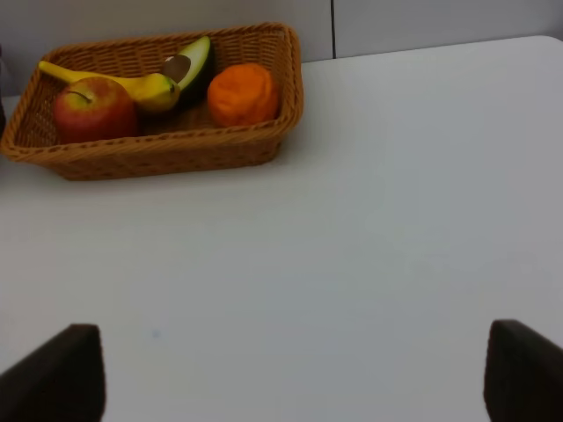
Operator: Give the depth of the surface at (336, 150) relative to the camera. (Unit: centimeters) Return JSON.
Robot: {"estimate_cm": 54.8}
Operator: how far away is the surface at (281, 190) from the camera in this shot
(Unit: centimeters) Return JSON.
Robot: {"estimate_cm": 51.9}
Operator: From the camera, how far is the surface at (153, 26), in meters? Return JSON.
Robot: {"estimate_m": 0.619}
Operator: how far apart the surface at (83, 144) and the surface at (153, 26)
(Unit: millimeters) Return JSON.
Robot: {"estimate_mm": 202}
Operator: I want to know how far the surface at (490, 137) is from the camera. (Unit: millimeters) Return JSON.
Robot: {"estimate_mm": 535}
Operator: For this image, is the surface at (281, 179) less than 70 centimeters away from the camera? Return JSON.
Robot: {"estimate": true}
